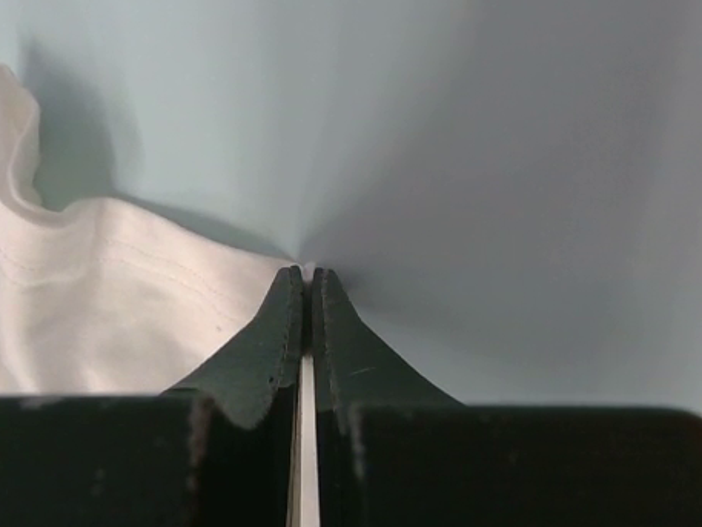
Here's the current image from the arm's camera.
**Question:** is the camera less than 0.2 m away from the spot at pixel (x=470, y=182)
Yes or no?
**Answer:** Yes.

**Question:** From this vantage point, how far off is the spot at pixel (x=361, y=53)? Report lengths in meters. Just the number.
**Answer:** 0.120

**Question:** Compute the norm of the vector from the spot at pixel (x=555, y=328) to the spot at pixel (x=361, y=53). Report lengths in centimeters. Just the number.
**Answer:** 6.8

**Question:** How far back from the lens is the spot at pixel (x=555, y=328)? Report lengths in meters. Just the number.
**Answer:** 0.124

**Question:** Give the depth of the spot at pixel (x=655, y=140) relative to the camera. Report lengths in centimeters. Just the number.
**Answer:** 10.5

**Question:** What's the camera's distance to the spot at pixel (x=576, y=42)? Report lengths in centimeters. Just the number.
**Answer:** 10.4

